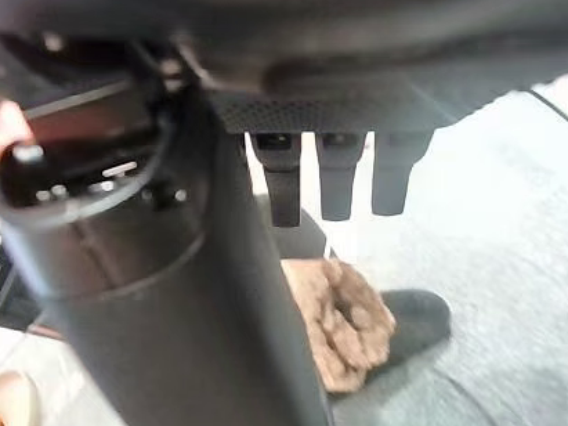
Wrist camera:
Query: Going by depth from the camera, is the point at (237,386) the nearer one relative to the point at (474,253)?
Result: yes
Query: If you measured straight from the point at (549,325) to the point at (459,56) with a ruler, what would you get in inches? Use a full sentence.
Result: The distance from the point at (549,325) to the point at (459,56) is 21.0 in.
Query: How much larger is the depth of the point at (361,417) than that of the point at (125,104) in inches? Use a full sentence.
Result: Measured from the camera, the point at (361,417) sits behind the point at (125,104) by 19.7 in.
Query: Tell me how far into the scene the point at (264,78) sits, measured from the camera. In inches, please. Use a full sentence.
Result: The point at (264,78) lies at roughly 2.5 in from the camera.
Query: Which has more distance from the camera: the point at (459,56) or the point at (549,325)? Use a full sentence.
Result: Between the point at (549,325) and the point at (459,56), the more distant from the lens is the point at (549,325).
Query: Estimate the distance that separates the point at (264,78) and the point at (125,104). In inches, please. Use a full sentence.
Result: The direct distance between the point at (264,78) and the point at (125,104) works out to 0.8 in.
